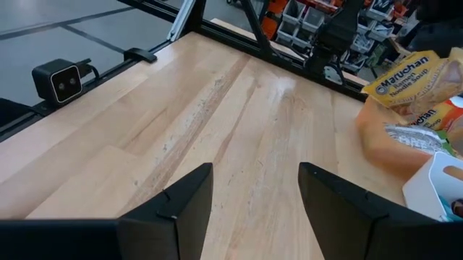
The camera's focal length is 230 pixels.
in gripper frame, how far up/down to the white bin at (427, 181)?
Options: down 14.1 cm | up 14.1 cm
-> down 14.1 cm
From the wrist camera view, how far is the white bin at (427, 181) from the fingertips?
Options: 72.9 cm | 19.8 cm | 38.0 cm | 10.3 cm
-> 38.0 cm
